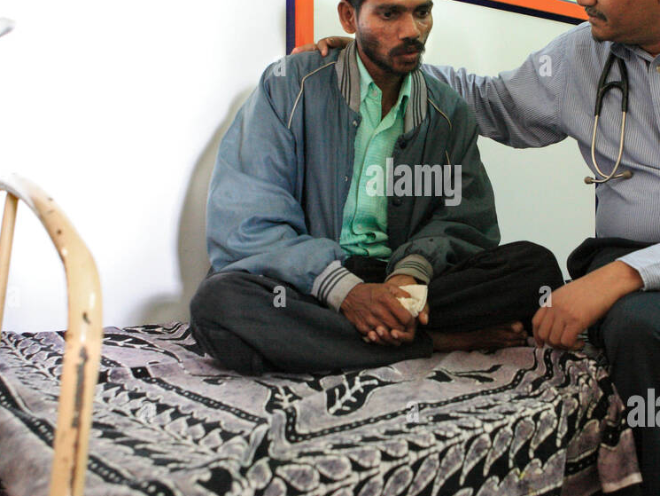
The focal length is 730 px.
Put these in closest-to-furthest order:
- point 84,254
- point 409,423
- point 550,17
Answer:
point 84,254
point 409,423
point 550,17

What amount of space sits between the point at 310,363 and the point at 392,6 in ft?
2.60

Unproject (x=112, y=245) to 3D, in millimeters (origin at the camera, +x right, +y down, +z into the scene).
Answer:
(-471, -7, 1668)

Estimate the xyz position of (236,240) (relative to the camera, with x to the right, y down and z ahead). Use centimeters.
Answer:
(-18, -1, 145)

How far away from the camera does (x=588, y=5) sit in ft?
4.79

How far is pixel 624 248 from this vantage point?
143cm

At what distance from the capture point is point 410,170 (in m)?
1.61

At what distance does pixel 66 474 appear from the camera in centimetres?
74

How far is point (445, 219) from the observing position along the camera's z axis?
1587mm

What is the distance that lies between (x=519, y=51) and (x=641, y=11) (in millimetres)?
856

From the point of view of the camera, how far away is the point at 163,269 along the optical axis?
1736mm

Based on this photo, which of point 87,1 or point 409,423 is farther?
point 87,1

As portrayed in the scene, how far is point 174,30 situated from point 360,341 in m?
0.87

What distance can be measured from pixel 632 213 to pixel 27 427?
1.15 m

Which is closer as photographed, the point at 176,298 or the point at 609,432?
the point at 609,432

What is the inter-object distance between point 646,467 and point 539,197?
4.47 ft

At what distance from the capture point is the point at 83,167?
1.64 m

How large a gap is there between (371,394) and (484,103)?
92 centimetres

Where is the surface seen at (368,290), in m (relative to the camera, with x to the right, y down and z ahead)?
(0.07, 0.08, 1.34)

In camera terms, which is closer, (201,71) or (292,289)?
(292,289)

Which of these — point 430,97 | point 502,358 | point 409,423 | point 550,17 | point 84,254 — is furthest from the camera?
point 550,17

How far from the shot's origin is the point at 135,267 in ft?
5.58

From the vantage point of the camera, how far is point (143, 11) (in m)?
1.68
